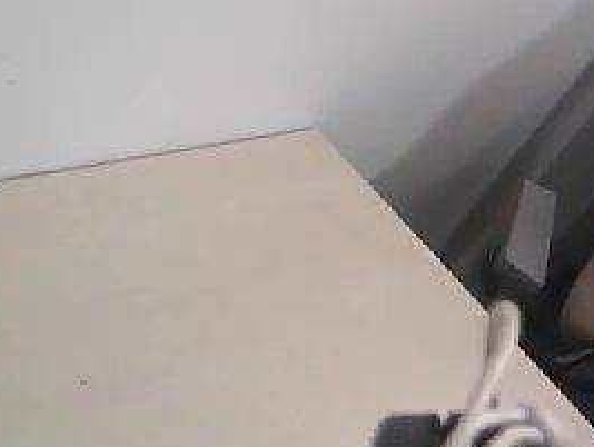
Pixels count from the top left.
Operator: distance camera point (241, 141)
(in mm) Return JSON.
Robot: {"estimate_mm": 847}
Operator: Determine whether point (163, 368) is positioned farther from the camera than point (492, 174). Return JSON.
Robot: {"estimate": false}
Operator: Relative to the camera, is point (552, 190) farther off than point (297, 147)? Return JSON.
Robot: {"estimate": true}
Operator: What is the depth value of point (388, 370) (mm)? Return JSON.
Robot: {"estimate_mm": 736}
